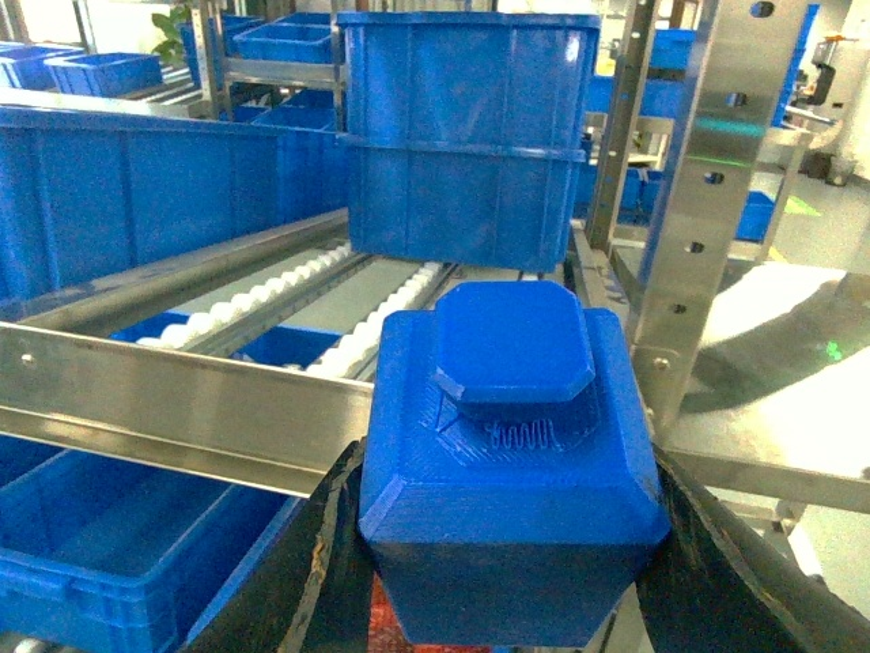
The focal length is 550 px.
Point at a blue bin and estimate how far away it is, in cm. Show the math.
Pixel: (466, 157)
Edges: (349, 136), (580, 143)
Apparent span = √((580 − 349)² + (143 − 136)²) = 231 px
Real span ≈ 32.0 cm
Distance = focal length × real span / apparent span = 550 × 32.0 / 231 = 76.2 cm
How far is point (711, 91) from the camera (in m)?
0.34
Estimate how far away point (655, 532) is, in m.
0.07
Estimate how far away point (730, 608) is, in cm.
6.4
